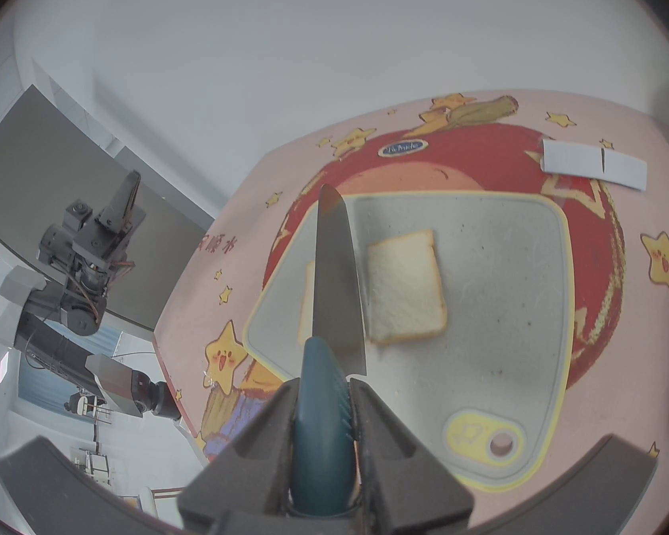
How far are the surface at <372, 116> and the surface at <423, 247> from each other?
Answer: It's about 33.6 centimetres.
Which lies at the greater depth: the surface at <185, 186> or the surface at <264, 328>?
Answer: The surface at <185, 186>, I'd say.
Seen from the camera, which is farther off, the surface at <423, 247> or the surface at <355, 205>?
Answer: It would be the surface at <355, 205>.
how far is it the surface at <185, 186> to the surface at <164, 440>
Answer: roughly 117.2 centimetres
